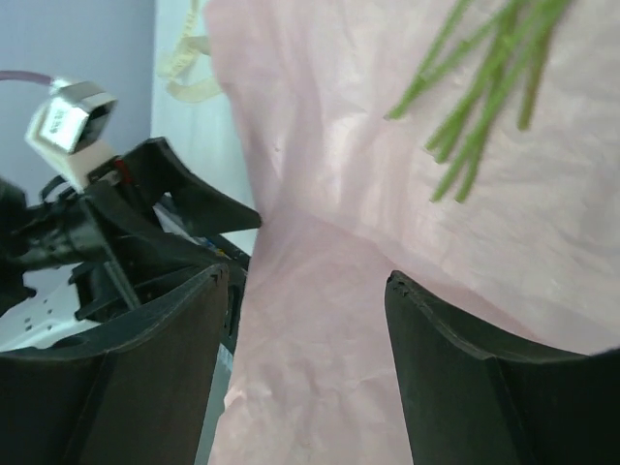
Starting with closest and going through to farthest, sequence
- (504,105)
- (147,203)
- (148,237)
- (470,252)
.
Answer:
(504,105), (470,252), (148,237), (147,203)

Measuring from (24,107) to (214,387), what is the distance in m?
0.522

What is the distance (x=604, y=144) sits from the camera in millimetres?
179

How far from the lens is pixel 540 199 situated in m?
0.202

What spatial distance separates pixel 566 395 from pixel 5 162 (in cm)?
76.7

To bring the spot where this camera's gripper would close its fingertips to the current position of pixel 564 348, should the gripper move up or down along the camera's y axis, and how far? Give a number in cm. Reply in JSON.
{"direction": "down", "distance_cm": 4.3}

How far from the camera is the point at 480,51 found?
21.8 cm

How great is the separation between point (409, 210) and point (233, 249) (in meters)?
0.262

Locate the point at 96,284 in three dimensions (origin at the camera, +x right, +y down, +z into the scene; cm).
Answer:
(-24.0, 5.8, 42.1)

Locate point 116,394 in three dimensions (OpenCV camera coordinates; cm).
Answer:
(-3.4, 2.8, 6.5)

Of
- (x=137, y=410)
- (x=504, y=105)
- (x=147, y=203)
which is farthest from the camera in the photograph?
(x=147, y=203)

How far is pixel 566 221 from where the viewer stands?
0.193 metres

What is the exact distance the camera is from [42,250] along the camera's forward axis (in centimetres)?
30.2

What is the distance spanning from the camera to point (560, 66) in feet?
0.620

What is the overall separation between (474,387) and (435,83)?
0.218 meters

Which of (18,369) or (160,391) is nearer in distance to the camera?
(18,369)

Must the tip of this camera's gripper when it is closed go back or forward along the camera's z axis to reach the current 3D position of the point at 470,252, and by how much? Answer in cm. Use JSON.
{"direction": "forward", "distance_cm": 8.5}

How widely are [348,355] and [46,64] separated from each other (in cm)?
64.2

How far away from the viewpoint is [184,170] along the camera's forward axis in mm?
352

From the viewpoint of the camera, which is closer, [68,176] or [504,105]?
[504,105]

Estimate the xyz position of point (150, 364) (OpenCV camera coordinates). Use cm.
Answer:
(-3.4, 2.8, 7.9)

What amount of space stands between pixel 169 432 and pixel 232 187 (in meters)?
0.384

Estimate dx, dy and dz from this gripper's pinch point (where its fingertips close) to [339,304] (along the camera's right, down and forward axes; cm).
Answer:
(2.5, 3.9, 15.1)

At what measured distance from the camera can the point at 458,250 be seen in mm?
240

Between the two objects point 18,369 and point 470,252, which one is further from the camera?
point 470,252

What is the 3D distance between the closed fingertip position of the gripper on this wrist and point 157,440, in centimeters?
7.8

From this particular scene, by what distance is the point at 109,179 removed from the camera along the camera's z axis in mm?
289
